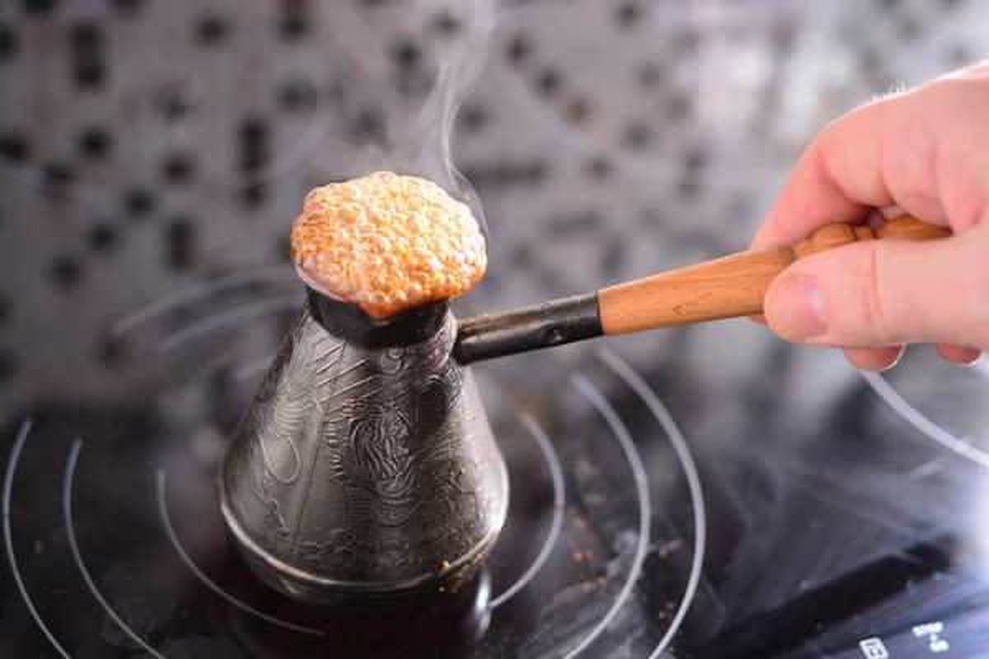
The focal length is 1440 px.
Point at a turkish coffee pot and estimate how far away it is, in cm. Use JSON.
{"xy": [409, 391], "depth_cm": 44.7}
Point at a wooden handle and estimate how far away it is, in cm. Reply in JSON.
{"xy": [731, 279], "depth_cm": 43.6}
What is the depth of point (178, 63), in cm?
66.2
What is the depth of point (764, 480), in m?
0.545
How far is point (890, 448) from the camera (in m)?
0.565
